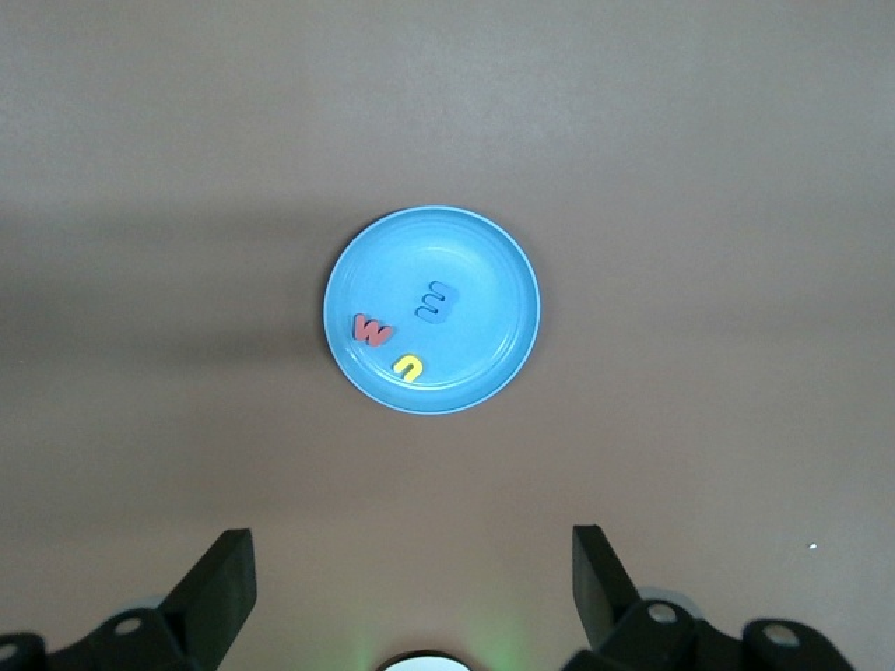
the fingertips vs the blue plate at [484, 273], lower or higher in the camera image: lower
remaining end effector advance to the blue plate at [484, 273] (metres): 0.349
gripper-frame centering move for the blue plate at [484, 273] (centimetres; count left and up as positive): [-4.6, 8.0]
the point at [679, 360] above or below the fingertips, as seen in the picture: above
